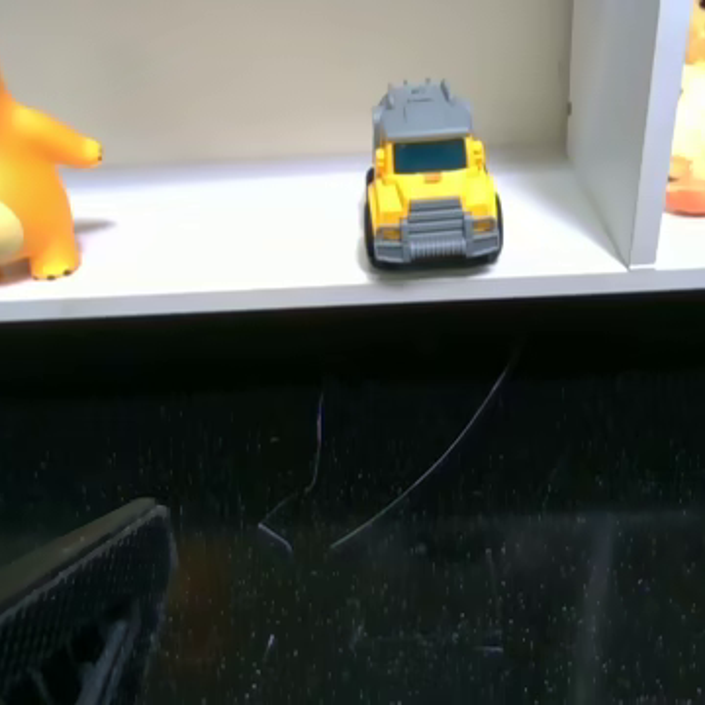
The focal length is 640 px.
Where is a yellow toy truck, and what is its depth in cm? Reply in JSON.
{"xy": [435, 206], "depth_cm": 27.1}
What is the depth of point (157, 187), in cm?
41.5
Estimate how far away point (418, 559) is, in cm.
28.0
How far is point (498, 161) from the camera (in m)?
0.420
